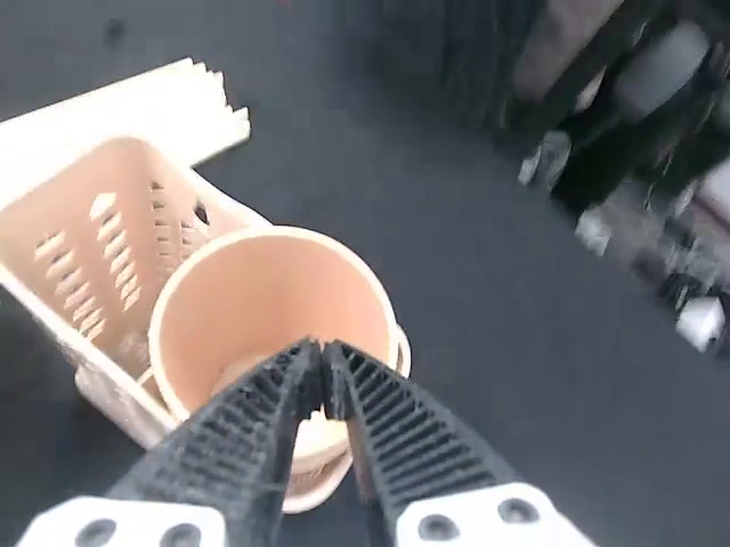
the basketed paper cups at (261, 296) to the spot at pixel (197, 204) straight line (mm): 54
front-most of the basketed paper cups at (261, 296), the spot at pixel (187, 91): basketed paper cups at (261, 296)
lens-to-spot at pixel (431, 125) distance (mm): 464
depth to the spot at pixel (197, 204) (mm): 237
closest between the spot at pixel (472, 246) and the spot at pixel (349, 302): spot at pixel (349, 302)
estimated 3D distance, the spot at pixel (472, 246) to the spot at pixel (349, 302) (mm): 228
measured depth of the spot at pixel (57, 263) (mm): 231
